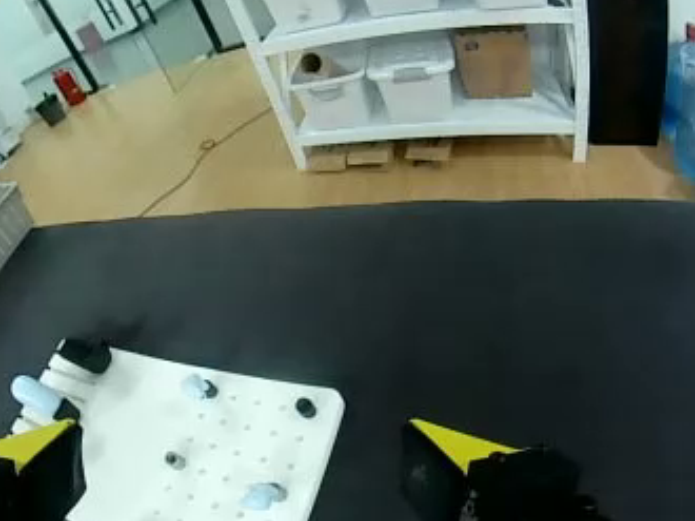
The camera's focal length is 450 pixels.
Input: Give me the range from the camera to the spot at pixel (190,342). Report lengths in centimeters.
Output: Around 35.7 cm.
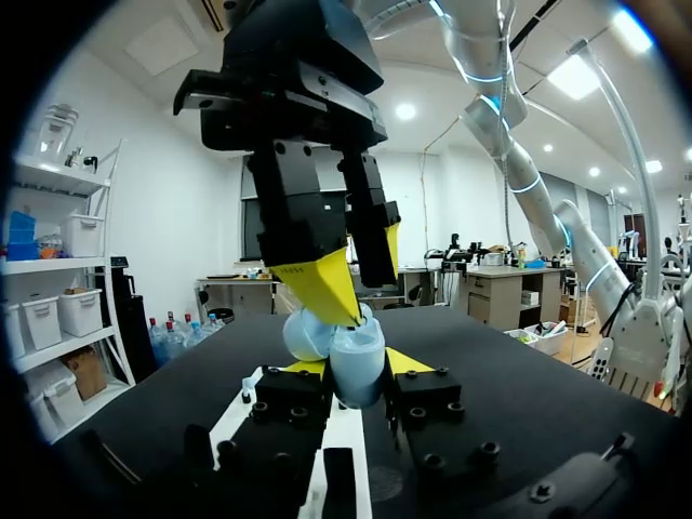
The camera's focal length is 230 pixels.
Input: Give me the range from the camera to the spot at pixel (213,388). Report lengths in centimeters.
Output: Around 24.3 cm.
